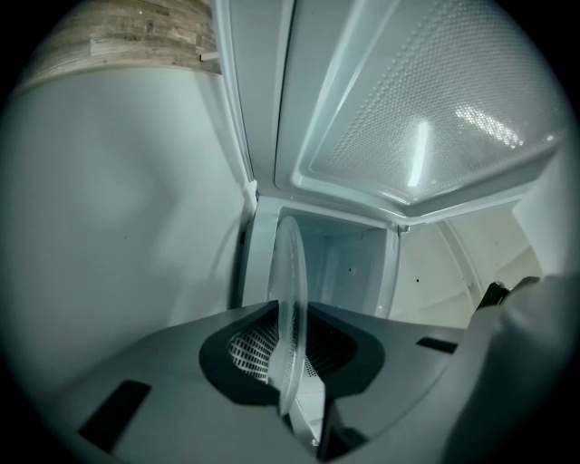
Need the camera-distance difference: point x=312, y=184 minus point x=371, y=124. I need it in millimeters. A rough figure will do. Just the number.
Answer: 68
Point x=355, y=178 is how far from the camera? I need it in millimeters. A rough figure will do. Just the number.
Answer: 117
Does point x=348, y=195 fall at a range of less than 300 millimeters from the camera? Return a boolean.
Answer: true
distance camera point x=262, y=200
I need it in millimeters. A rough figure will do. Just the number.
Answer: 164
